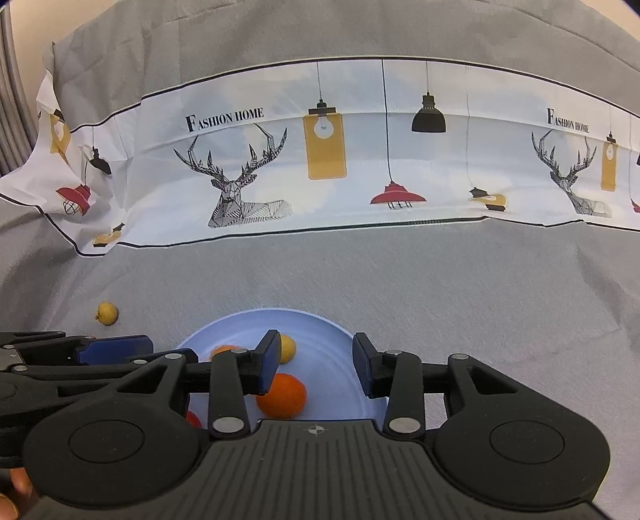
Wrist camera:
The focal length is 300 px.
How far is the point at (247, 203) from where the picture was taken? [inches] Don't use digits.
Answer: Seventeen inches
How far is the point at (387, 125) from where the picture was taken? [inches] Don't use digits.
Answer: Seventeen inches
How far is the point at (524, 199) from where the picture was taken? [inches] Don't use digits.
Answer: Fifteen inches
